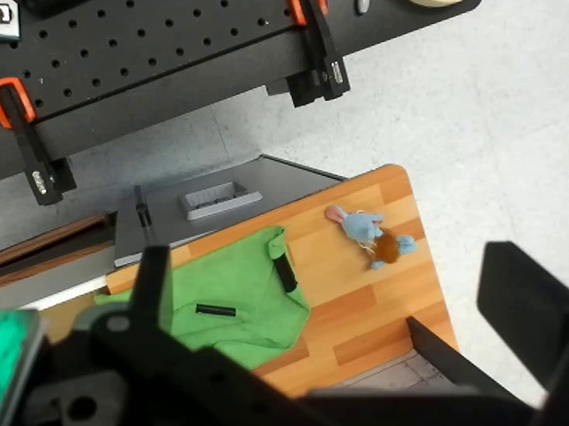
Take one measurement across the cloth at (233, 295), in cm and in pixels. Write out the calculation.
Real span ≈ 14.7 cm
Edges: (214, 252), (262, 362)
Span in the image = √((262 − 214)² + (362 − 252)²) = 120 px
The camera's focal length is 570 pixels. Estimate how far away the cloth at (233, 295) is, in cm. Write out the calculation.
Depth = focal length × real span ÷ span in the image = 570 × 14.7 ÷ 120 = 69.8 cm
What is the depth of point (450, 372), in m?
0.65
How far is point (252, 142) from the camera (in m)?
1.25
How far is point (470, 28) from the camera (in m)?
1.29
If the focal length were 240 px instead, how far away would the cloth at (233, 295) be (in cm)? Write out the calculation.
Depth = focal length × real span ÷ span in the image = 240 × 14.7 ÷ 120 = 29.4 cm
